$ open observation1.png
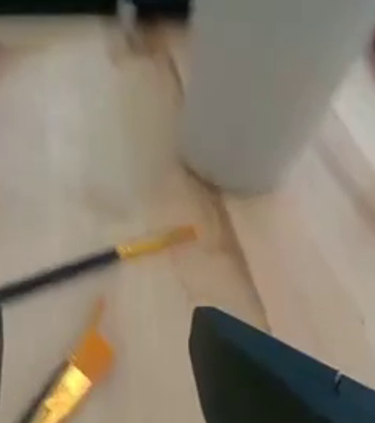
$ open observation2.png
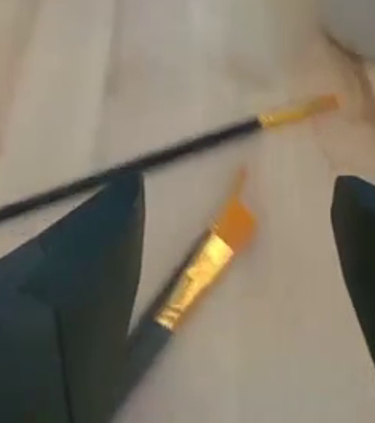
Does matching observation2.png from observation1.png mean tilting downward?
yes

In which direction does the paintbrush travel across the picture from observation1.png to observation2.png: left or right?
right

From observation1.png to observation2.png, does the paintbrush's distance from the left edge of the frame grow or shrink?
grow

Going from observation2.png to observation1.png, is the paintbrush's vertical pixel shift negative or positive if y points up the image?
negative

